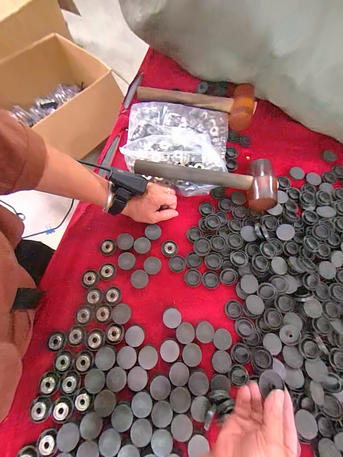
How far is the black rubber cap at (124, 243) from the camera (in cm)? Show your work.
Edge pixels: (116, 242), (133, 242)
True size ~ 3.5 cm
Size in pixels = 133 - 116 = 17 px
Focal length ~ 180 px
Distance = focal length * true size / size in pixels = 180 * 3.5 / 17 = 37.1 cm
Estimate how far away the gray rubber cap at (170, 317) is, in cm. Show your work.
Edge pixels: (171, 307), (171, 329)
True size ~ 3.8 cm
Size in pixels = 329 - 307 = 22 px
Distance = focal length * true size / size in pixels = 180 * 3.8 / 22 = 31.1 cm
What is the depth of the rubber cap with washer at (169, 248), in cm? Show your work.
Edge pixels: (169, 240), (169, 257)
True size ~ 3.4 cm
Size in pixels = 257 - 240 = 17 px
Distance = focal length * true size / size in pixels = 180 * 3.4 / 17 = 36.0 cm
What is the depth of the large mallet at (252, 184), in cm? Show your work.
Edge pixels: (134, 173), (274, 173)
True size ~ 29.2 cm
Size in pixels = 274 - 134 = 140 px
Distance = focal length * true size / size in pixels = 180 * 29.2 / 140 = 37.5 cm
